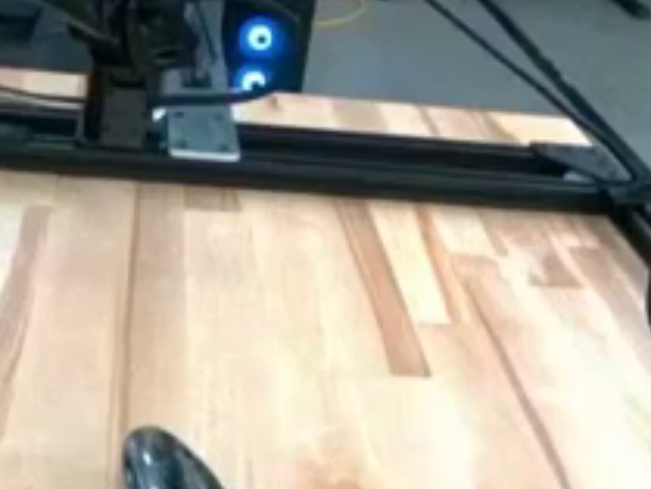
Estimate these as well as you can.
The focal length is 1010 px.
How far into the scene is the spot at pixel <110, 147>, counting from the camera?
approximately 70.6 centimetres
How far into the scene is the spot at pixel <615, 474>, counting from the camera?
approximately 52.6 centimetres
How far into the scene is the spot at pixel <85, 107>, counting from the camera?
approximately 69.9 centimetres
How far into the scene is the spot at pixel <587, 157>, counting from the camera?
approximately 81.6 centimetres
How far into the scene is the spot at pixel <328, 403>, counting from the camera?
approximately 53.6 centimetres
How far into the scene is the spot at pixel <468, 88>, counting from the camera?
approximately 326.8 centimetres
